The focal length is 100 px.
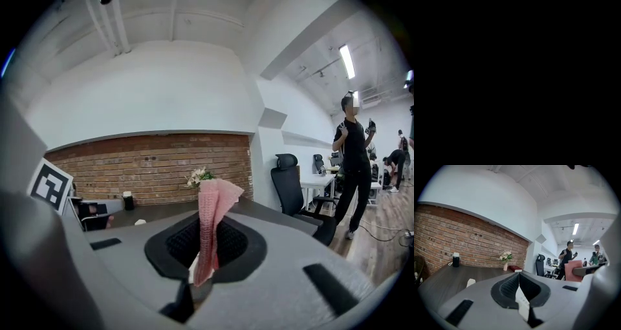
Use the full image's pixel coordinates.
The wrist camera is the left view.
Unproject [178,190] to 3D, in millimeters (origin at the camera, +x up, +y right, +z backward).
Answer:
(-273, -284, -897)

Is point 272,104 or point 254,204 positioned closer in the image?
point 254,204

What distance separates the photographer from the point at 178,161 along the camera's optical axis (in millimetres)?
919

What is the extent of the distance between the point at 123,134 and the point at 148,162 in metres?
0.351

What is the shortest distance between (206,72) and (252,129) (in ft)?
2.935

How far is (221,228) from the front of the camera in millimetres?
80

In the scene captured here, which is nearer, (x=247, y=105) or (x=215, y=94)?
(x=215, y=94)

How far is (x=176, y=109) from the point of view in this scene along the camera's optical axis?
81.0cm

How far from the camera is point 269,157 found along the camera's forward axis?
0.968 meters

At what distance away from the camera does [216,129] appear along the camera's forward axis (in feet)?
2.945

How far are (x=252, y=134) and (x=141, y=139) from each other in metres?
1.191

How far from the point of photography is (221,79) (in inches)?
38.10

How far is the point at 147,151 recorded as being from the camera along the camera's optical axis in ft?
2.789

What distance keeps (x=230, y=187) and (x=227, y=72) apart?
5.080 feet

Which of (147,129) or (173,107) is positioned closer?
(147,129)

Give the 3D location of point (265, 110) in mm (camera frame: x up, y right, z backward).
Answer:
(535, 581, -835)

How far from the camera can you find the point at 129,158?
0.798 m
